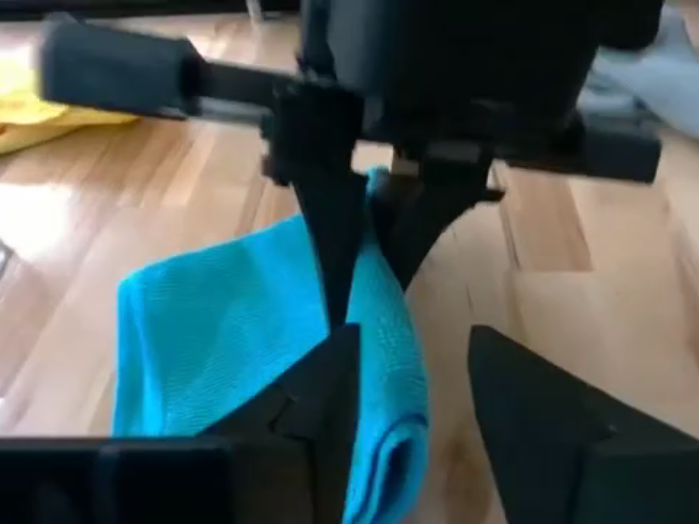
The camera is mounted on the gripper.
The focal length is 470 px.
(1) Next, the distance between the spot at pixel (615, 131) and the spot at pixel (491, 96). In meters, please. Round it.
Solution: 0.07 meters
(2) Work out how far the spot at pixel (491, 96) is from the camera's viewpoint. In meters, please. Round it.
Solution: 0.10 meters
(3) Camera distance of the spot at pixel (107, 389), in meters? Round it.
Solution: 0.21 meters
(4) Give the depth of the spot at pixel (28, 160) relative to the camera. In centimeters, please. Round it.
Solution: 33 centimeters
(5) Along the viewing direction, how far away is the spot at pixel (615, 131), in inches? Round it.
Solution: 6 inches
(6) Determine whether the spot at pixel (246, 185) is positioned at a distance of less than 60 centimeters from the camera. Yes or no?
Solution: Yes
